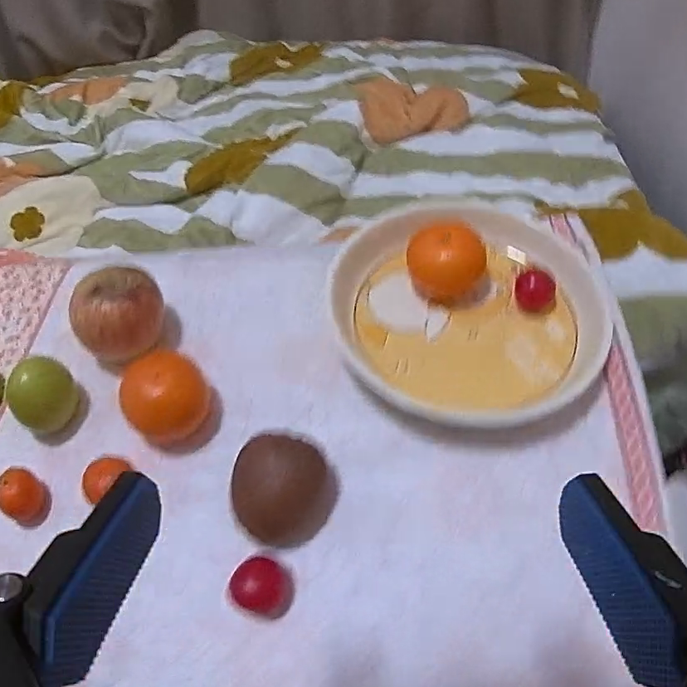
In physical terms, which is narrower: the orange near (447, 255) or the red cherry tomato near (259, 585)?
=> the red cherry tomato
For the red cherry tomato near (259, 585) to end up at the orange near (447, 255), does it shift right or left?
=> right
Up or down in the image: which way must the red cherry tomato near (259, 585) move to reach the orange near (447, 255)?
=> up
